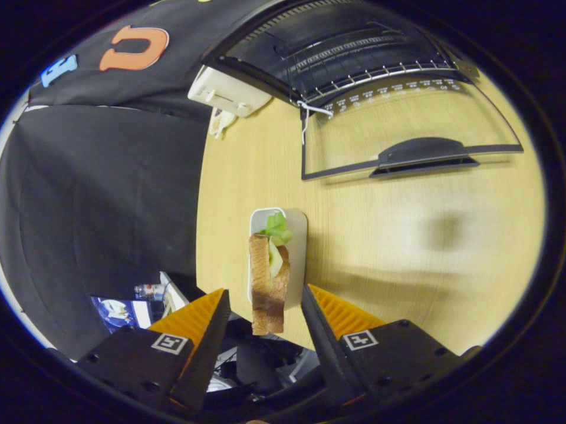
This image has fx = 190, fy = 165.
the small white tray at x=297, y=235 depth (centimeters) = 23.9
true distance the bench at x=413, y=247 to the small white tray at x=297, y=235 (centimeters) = 14.4
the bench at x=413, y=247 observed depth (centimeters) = 16.1
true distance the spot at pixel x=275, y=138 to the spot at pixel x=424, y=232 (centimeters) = 29.9
